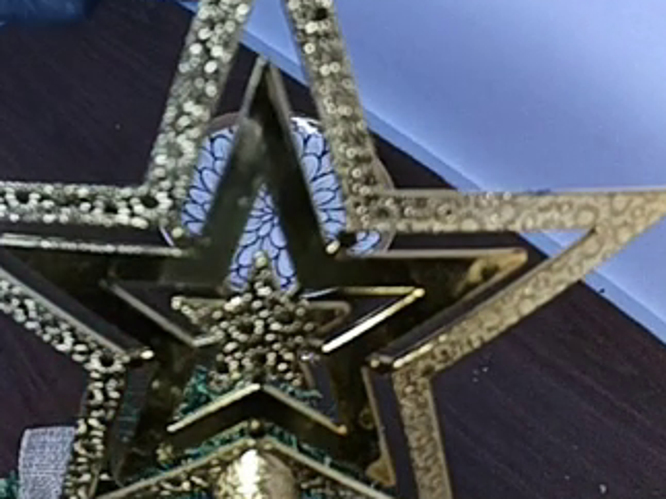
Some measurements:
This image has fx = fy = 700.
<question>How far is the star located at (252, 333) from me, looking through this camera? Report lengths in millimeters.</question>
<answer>88 mm.</answer>
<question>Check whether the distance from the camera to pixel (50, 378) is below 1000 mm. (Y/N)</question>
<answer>Y.</answer>
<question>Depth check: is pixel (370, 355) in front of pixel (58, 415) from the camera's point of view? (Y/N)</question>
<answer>Y.</answer>
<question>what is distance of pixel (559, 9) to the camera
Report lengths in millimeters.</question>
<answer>528 mm.</answer>
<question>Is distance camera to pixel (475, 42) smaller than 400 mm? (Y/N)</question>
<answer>N.</answer>
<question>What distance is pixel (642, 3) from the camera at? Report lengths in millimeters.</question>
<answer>478 mm.</answer>
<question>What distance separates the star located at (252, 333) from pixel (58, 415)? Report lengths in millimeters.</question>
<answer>435 mm.</answer>
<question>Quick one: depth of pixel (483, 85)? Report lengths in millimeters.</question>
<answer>624 mm.</answer>
